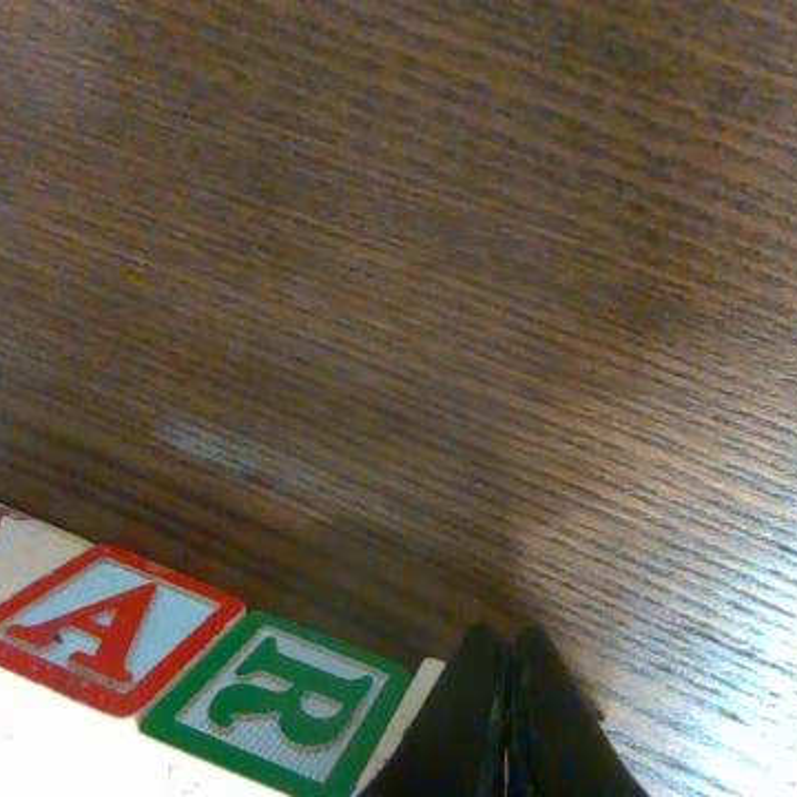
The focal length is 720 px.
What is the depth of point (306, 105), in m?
0.096
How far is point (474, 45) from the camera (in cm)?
8.9
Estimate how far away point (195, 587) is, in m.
0.118
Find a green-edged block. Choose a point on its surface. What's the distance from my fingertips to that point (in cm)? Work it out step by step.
Where the fingertips would meet: pixel (501, 659), depth ≈ 9.5 cm
Green-edged block: pixel (280, 707), depth ≈ 10.0 cm
Forward = object depth − fingertip depth = 10.0 − 9.5 = 0.5 cm
Right of the fingertips ≈ -3.1 cm
Down from the fingertips ≈ 0.9 cm
Straight-line distance = √(forward² + right² + down²) = √(0.5² + (-3.1)² + 0.9²) = 3.3 cm
